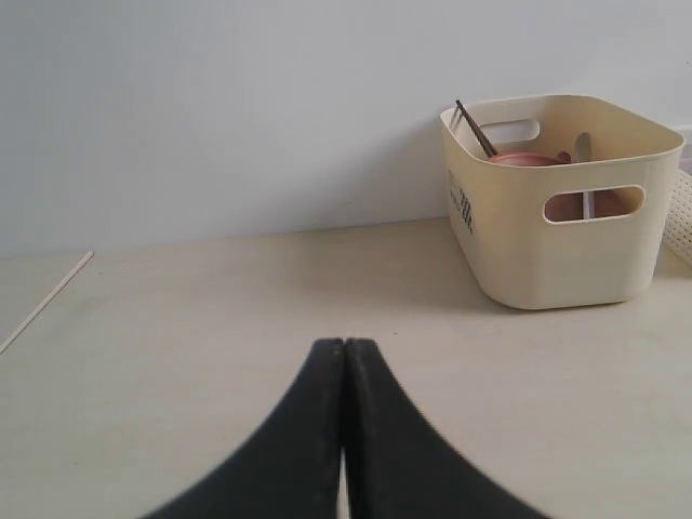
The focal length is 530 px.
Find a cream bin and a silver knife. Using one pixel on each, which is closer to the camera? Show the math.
Cream bin: pixel (557, 231), depth ≈ 43.3 cm
Silver knife: pixel (584, 147), depth ≈ 58.1 cm
Comparison: 43.3 < 58.1
Closer to the camera: cream bin
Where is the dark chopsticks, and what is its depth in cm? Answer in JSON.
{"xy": [475, 129], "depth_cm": 57.8}
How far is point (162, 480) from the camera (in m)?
0.36
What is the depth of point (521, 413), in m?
0.37
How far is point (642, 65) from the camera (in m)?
0.58
